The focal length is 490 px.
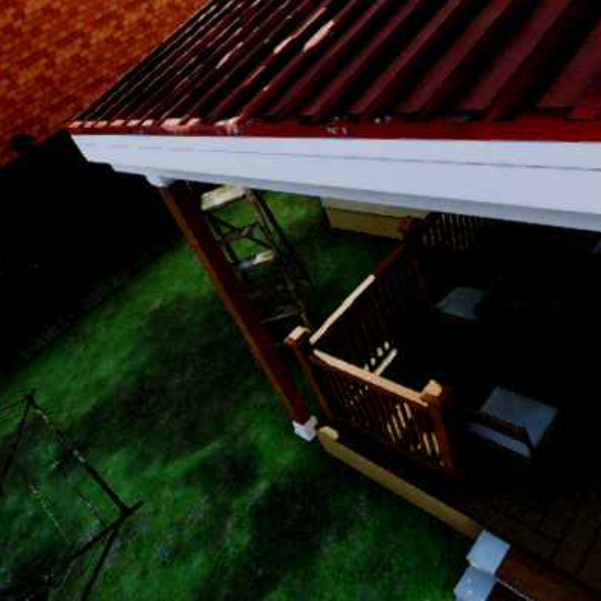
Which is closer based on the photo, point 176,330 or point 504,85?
point 504,85

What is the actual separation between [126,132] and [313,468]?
316 centimetres

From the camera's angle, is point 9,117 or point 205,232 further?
point 9,117

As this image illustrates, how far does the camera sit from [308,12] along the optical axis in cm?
220

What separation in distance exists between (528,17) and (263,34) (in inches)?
50.0

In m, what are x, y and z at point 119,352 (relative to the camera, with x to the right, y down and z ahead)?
(-2.56, 0.76, 6.76)

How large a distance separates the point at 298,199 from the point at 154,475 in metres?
5.20

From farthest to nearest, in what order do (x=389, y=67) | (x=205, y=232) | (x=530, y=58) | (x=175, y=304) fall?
(x=175, y=304)
(x=205, y=232)
(x=389, y=67)
(x=530, y=58)

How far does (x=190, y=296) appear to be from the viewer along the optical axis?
724cm

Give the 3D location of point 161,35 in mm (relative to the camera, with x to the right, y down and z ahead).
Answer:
(-3584, -6711, 13187)

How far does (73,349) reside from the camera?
7244 mm

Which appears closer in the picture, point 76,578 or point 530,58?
point 530,58

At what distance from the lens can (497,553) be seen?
9.69 feet

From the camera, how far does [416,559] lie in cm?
339

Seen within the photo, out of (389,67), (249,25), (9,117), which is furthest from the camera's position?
(9,117)

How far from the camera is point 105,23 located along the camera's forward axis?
12195 millimetres

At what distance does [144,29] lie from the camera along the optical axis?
42.2ft

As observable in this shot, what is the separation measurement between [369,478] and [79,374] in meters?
4.59

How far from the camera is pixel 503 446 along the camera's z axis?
293cm

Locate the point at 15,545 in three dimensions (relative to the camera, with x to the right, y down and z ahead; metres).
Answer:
(-2.93, 2.53, 4.73)

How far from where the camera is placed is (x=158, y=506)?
4.52m

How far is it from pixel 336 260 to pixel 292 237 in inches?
44.8

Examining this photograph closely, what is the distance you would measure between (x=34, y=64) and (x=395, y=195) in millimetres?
12562
